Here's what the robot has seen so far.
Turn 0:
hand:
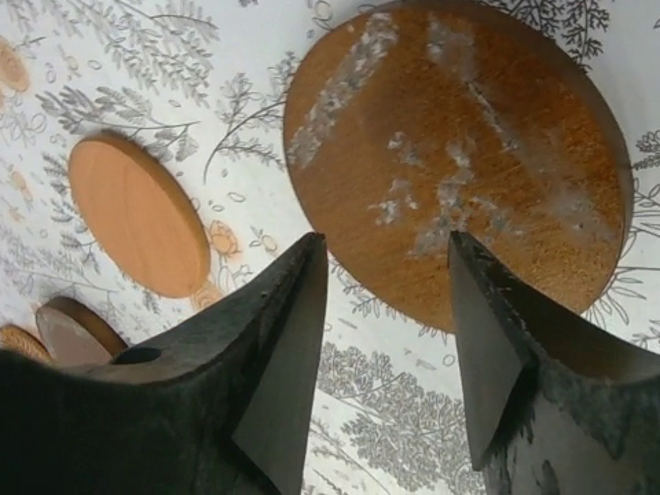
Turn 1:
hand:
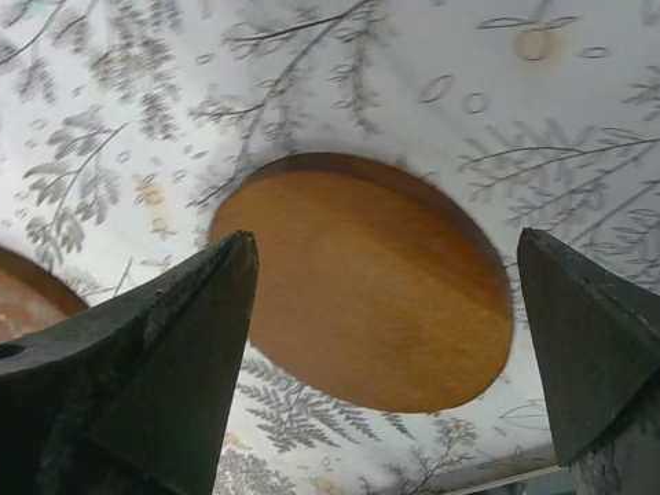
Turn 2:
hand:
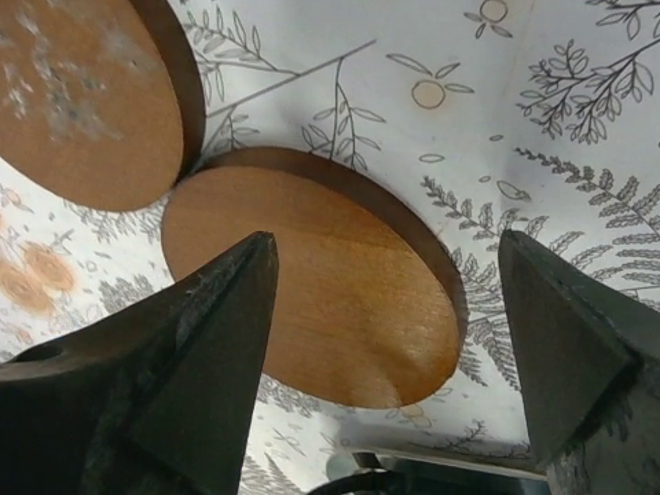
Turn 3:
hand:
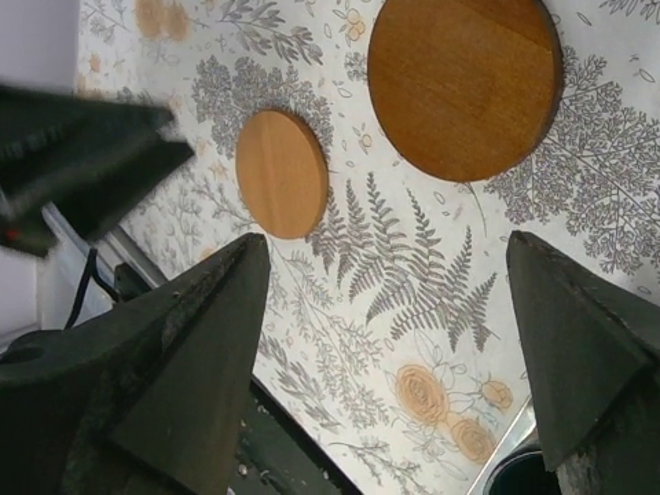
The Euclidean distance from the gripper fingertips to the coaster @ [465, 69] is 0.159 m.
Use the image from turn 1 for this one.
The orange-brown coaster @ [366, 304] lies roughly 0.057 m from the fingertips.
